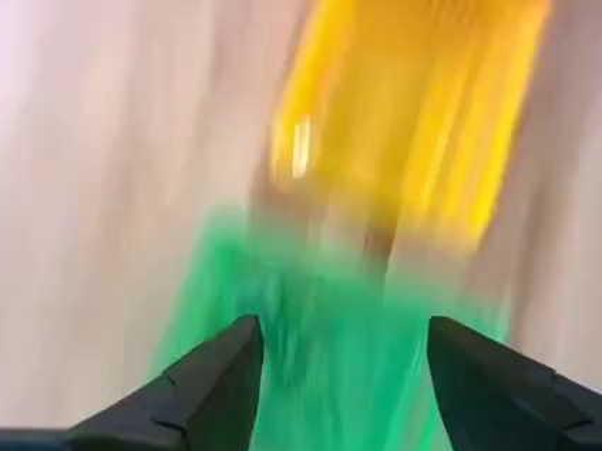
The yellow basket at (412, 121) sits 0.213 m from the gripper's fingertips.
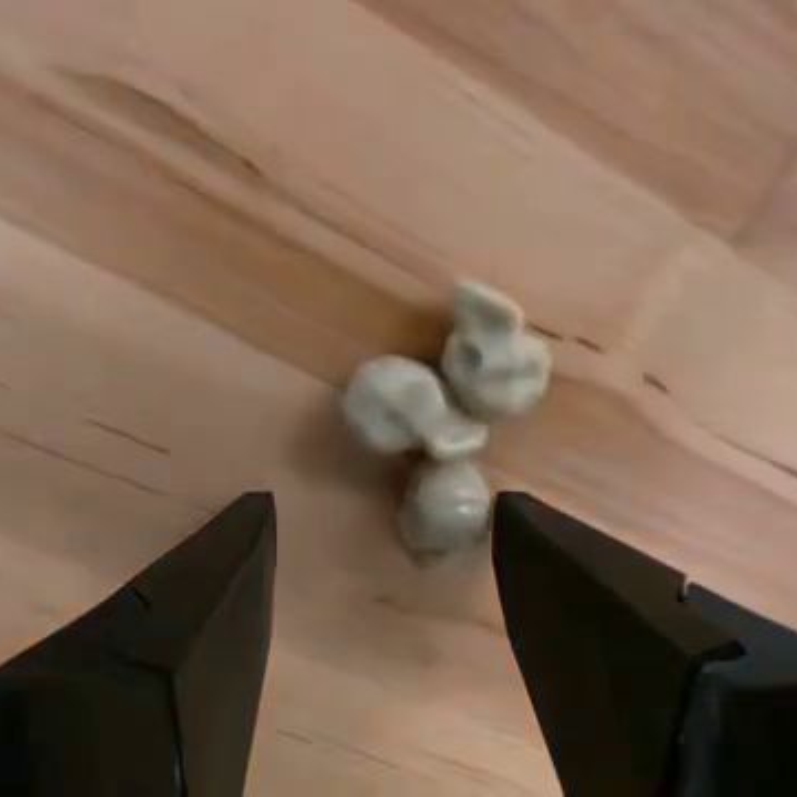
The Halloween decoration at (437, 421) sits 0.019 m from the gripper's fingertips.
